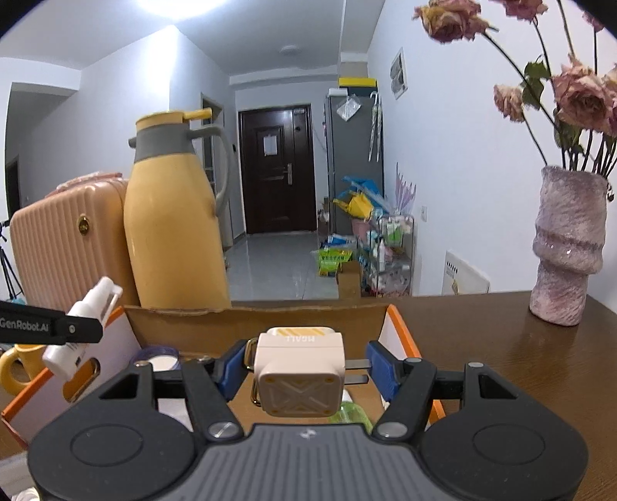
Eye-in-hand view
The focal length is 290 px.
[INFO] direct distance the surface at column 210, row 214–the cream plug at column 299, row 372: 1.0 ft.
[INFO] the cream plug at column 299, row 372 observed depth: 0.4 ft.
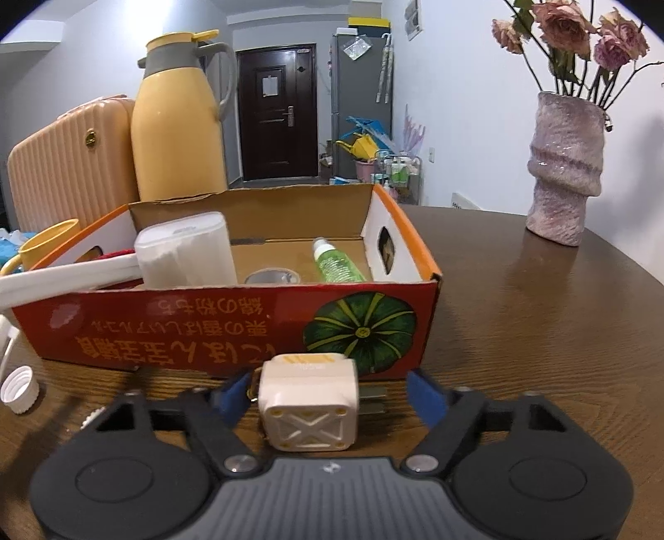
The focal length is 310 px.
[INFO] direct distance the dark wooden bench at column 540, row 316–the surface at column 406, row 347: 0.5 ft.
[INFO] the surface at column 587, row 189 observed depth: 1.1 ft.
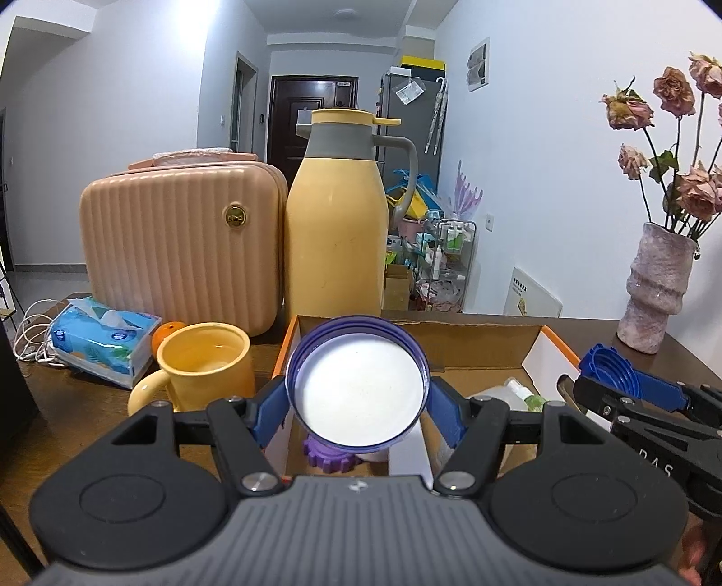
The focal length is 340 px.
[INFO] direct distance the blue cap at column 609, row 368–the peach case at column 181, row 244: 1.5 ft.
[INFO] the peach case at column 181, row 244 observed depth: 1.2 ft.
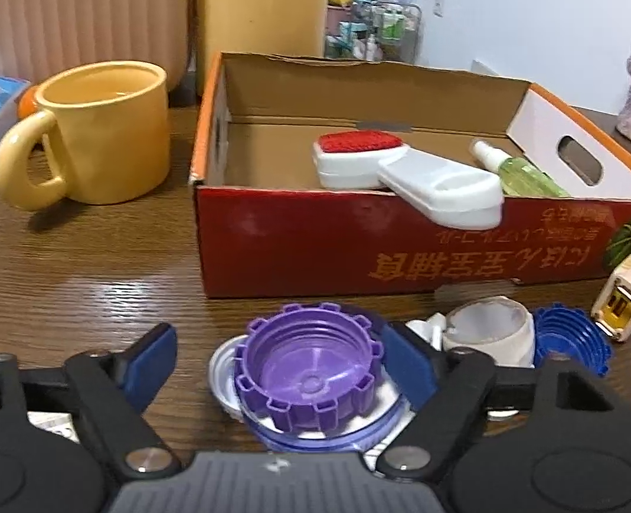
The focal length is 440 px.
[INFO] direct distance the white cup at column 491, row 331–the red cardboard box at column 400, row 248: 0.2 ft.
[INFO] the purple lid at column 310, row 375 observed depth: 0.5 ft.
